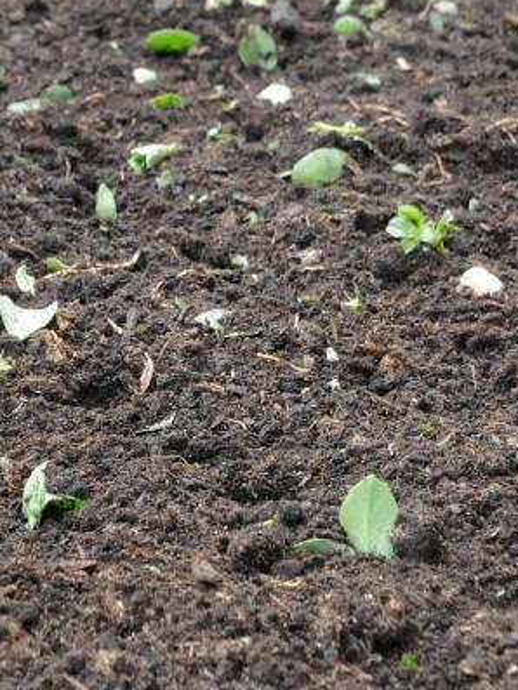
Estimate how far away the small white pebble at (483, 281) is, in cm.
205.9
